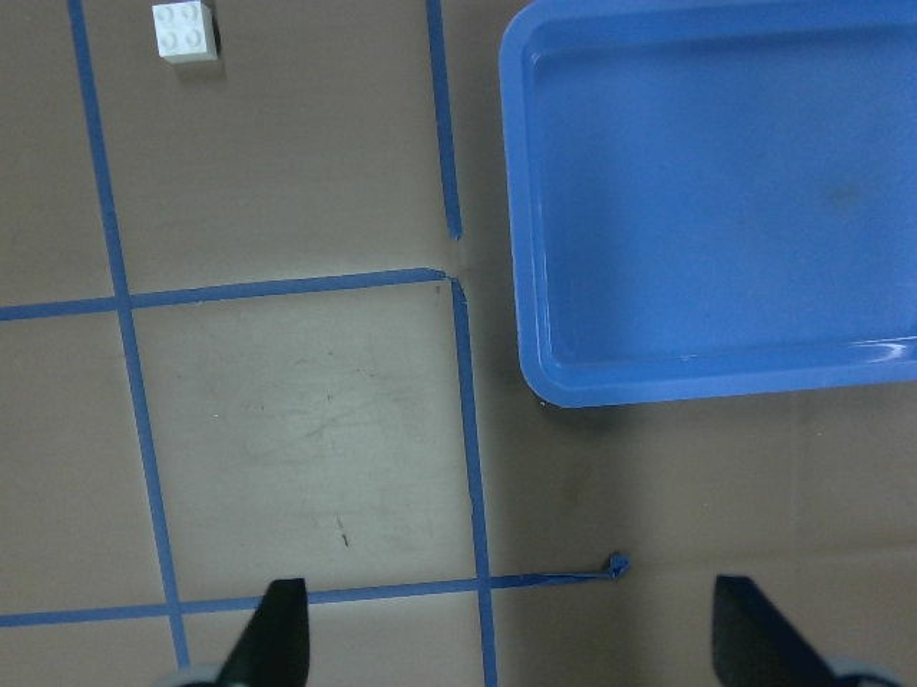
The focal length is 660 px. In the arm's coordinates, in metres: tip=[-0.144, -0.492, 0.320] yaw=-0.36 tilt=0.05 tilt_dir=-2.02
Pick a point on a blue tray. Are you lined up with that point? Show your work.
Blue tray: pixel (711, 163)
Spot straight below the gripper: (481, 354)
Gap right in the picture ≈ 0.161 m
Gap up in the picture ≈ 0.135 m
Picture right, in the arm's axes = (cos(yaw), sin(yaw)) = (cos(-0.36), sin(-0.36)) = (0.936, -0.352)
Picture up, in the arm's axes = (-sin(yaw), cos(yaw)) = (0.352, 0.936)
Move = gap right · picture right + gap up · picture up = 0.161 · (0.936, -0.352) + 0.135 · (0.352, 0.936) = (0.198, 0.070) m
Target = tip + move = (-0.144, -0.492) + (0.198, 0.070) = (0.054, -0.422) m
Length of the move = √(0.198² + 0.070²) = 0.210 m
Lined up (within 0.02 m)? 0.210 ≥ 0.02, so no
